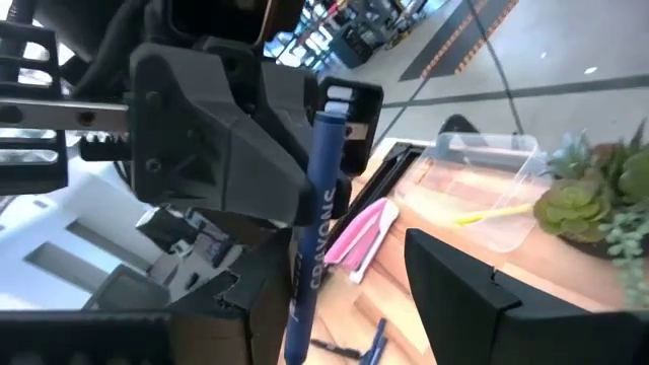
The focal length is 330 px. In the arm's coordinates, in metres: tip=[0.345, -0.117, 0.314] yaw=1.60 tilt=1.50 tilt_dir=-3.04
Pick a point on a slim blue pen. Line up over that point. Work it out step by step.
Slim blue pen: pixel (320, 203)
Where the gripper would land: (352, 240)
Gap right in the image ≈ 0.009 m (measured in the arm's xy plane; from this camera angle, the point appears left of the landing spot)
Gap up in the image ≈ -0.013 m (measured in the arm's xy plane; from this camera angle, the point appears above the landing spot)
Image right, in the arm's axes = (cos(yaw), sin(yaw)) = (cos(1.60), sin(1.60)) = (-0.029, 1.000)
Image up, in the arm's axes = (-sin(yaw), cos(yaw)) = (-1.000, -0.029)
Move = gap right × image right + gap up × image up = 0.009 × (-0.029, 1.000) + (-0.013) × (-1.000, -0.029) = (0.013, 0.009) m
New position = tip + move = (0.345, -0.117) + (0.013, 0.009) = (0.358, -0.108) m
Distance to move = √(0.013² + 0.009²) = 0.016 m
Lined up before the move (within 0.02 m)? 0.016 < 0.02, so yes
